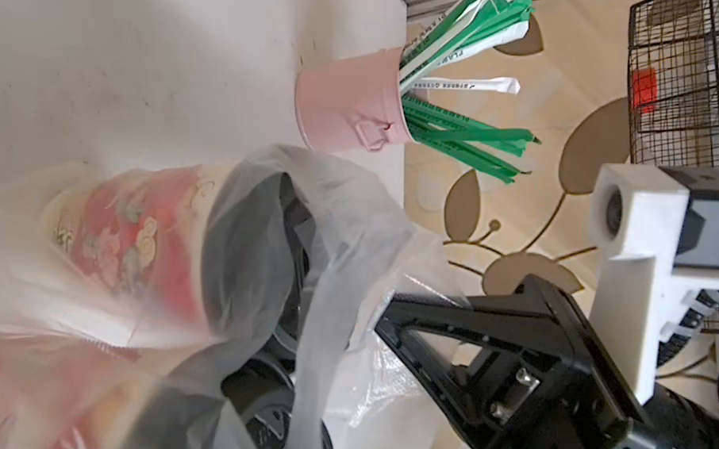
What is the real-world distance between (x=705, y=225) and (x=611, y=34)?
681 millimetres

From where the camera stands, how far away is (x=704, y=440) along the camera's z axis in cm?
26.6

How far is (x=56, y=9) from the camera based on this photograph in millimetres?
299

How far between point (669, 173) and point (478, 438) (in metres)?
0.14

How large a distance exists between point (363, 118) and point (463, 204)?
396 mm

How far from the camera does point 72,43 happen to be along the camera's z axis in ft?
1.01

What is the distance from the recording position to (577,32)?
838 mm

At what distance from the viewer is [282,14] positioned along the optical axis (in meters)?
0.54

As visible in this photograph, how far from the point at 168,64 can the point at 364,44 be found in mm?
385

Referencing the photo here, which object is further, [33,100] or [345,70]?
[345,70]

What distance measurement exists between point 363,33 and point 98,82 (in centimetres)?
45.8

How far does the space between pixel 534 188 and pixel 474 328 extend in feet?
2.02

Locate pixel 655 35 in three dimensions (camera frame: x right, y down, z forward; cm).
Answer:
(36.5, -22.2, 72.9)

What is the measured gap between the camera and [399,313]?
9.91 inches

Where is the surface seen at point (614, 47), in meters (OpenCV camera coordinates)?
(0.354, -0.234, 0.815)

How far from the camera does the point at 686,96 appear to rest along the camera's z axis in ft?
2.30

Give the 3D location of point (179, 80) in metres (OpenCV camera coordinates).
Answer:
(-0.140, -0.103, 0.395)

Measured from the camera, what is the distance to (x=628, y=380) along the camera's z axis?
0.807 feet

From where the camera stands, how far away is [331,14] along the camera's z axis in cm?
64.0
